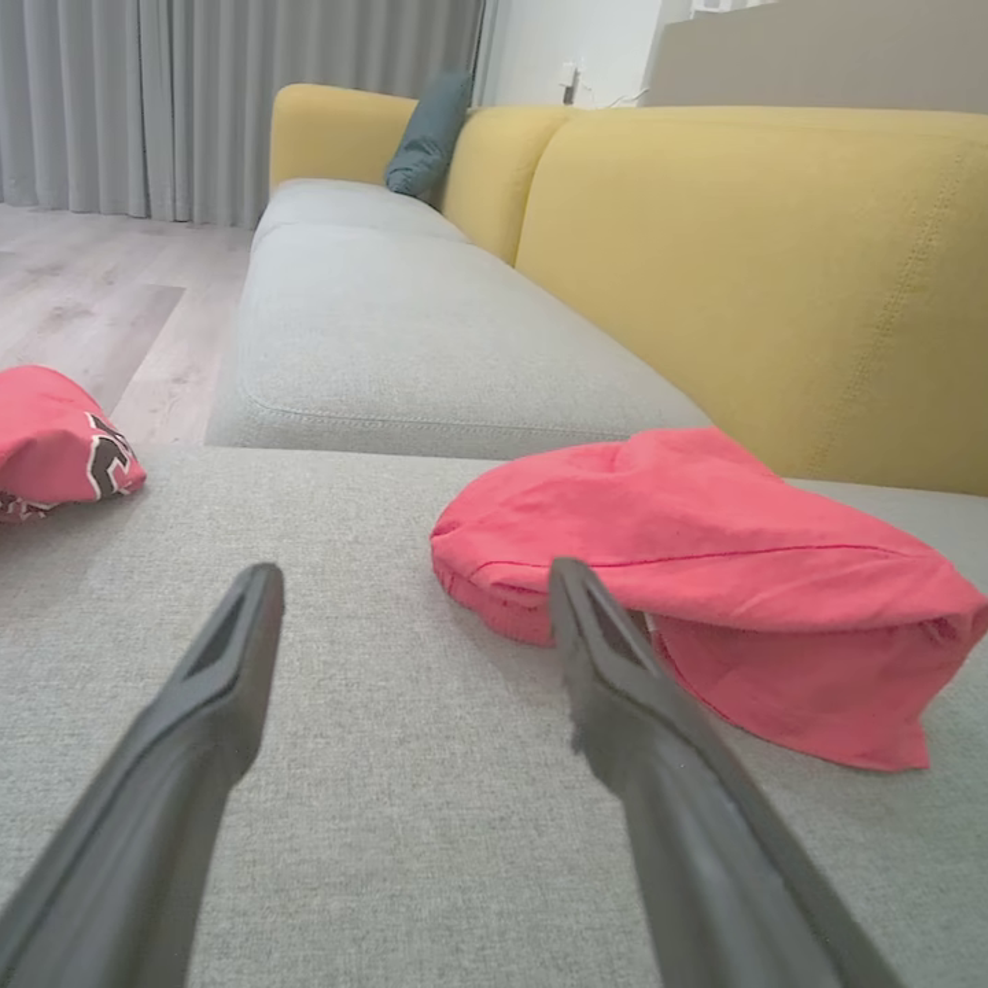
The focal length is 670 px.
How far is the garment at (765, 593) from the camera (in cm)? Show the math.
True span ≈ 20.0 cm
Endpoints: (476, 479), (957, 669)
Span in pixels = √((957 - 476)² + (669 - 479)²) = 517 px
Depth = focal length × true span / span in pixels = 670 × 20.0 / 517 = 25.9 cm
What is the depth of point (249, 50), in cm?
316.1
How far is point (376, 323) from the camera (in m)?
0.809
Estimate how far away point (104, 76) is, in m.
3.112
